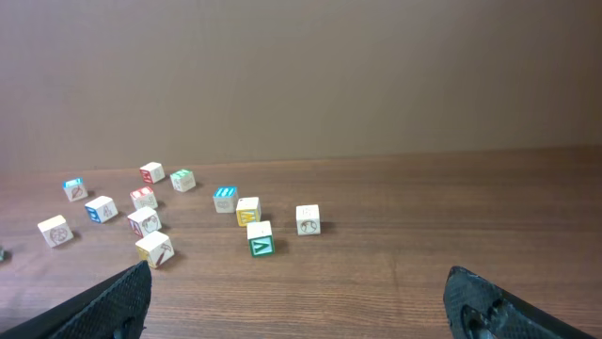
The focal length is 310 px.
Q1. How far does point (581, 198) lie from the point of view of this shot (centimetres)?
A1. 42.2 cm

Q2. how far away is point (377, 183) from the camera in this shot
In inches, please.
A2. 20.2 in

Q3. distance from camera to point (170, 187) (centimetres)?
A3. 57.0 cm

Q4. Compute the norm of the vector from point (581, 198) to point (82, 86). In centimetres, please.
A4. 87.3 cm

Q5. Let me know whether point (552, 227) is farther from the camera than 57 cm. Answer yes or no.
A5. no

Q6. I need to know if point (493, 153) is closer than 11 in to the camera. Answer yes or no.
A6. no

